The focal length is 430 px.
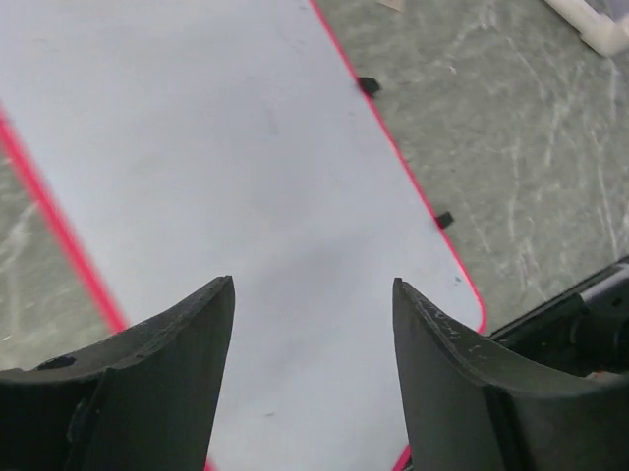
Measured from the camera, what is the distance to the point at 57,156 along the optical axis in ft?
0.662

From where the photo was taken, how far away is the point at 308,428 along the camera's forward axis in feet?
0.771

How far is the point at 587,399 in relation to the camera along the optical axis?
0.130ft

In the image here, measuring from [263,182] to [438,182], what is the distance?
23.5cm

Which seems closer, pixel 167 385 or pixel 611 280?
pixel 167 385

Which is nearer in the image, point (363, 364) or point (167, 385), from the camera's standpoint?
point (167, 385)

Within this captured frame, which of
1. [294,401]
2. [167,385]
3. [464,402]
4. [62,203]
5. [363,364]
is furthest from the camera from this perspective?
[363,364]

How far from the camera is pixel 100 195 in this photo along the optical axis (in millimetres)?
209

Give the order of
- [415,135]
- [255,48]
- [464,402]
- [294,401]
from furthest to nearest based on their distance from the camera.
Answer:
[415,135] → [255,48] → [294,401] → [464,402]

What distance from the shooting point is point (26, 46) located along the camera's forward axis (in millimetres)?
211

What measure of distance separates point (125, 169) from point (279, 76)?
0.518 feet

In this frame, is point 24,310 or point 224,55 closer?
point 224,55

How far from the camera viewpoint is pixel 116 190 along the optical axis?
8.44 inches

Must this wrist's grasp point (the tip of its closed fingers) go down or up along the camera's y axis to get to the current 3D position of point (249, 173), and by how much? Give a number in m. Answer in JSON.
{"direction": "up", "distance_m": 0.058}

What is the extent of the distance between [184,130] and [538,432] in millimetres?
245

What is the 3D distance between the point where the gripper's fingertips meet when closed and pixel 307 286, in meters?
0.124

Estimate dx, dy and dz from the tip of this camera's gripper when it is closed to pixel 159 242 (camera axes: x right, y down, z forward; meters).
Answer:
(-0.079, -0.015, 0.070)

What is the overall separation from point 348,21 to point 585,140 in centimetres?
31.9

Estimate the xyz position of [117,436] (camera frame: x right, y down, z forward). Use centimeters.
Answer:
(-3.1, 3.2, 6.7)

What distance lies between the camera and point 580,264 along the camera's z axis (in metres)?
0.478

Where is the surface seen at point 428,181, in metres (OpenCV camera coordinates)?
(0.120, -0.057, 0.444)

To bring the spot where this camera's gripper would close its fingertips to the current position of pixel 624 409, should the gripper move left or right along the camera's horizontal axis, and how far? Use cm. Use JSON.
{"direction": "right", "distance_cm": 2.7}

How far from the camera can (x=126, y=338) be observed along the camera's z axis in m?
0.091

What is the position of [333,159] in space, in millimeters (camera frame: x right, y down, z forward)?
(16, -60, 337)

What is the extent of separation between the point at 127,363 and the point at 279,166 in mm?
231

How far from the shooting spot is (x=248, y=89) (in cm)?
30.2

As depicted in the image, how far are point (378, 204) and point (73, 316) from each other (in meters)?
0.269
